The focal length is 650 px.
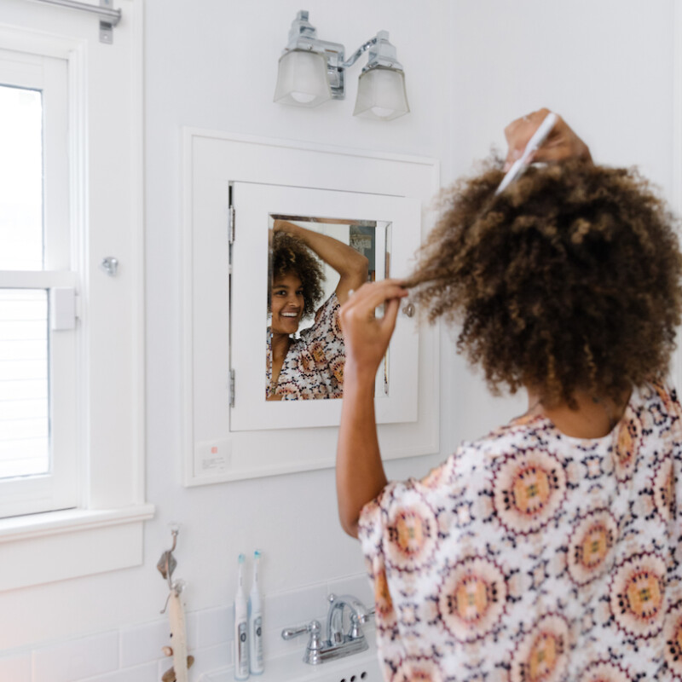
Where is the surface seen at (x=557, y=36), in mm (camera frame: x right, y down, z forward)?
(462, -649, 1379)

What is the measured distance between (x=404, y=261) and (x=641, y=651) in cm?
103

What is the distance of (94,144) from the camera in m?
1.26

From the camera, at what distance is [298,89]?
4.41 feet

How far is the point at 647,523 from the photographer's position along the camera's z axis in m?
0.75

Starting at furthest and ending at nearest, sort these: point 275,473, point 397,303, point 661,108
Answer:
point 275,473
point 661,108
point 397,303

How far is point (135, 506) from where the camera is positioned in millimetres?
1316

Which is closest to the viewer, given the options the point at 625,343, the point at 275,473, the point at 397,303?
the point at 625,343

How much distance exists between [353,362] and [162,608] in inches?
33.3

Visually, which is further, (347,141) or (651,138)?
(347,141)

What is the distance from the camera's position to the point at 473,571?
69 centimetres

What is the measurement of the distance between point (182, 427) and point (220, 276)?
1.08ft

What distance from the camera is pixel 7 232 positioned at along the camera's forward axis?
1.25 meters

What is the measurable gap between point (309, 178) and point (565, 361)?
948 mm

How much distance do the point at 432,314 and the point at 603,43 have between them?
825mm

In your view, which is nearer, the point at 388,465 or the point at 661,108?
the point at 661,108

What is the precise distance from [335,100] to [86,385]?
85 cm

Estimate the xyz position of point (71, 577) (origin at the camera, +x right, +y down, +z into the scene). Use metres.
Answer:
(-0.53, 0.46, 1.26)

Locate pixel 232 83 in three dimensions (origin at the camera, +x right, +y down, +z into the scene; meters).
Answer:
(-0.23, -0.56, 1.40)

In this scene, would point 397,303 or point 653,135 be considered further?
point 653,135

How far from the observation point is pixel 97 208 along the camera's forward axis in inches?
50.0

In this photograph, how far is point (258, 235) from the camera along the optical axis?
1424 mm

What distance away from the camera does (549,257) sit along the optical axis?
662 mm
